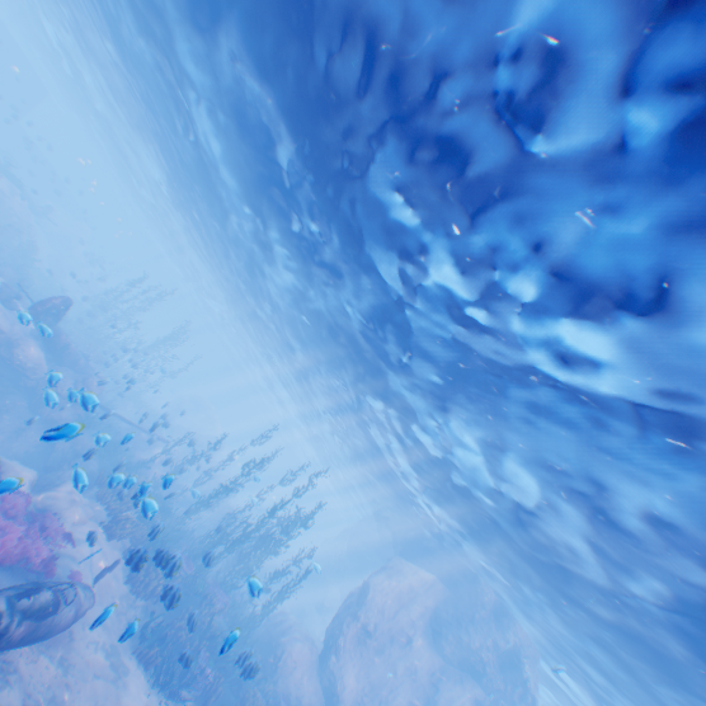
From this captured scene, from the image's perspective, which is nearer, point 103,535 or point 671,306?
point 671,306

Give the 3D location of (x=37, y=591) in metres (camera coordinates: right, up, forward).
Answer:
(-6.90, -5.21, 8.50)

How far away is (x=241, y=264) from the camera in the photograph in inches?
1075

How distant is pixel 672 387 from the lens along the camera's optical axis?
7325 mm

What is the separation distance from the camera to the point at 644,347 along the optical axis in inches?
288

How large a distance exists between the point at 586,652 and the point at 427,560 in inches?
403

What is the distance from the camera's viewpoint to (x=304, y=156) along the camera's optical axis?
12.9 m

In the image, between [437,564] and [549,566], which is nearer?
[549,566]

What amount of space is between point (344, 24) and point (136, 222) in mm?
76014

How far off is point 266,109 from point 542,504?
15.5 m

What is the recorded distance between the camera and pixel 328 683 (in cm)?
1886

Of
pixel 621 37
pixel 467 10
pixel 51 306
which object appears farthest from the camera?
pixel 51 306

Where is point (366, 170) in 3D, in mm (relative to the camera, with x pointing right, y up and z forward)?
(330, 4753, 10793)

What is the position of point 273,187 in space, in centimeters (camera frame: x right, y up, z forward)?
(-315, 649, 1607)

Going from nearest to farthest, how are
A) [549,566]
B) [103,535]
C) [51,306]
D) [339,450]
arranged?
[103,535]
[549,566]
[51,306]
[339,450]

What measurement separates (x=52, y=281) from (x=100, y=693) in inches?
1386

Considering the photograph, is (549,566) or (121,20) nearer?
(549,566)

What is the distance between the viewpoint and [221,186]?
69.6ft

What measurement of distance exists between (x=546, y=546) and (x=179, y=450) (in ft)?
86.1

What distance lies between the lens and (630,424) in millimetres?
8527

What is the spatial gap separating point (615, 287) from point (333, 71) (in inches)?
307

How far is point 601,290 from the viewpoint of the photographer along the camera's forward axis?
7.36 m

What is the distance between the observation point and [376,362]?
702 inches
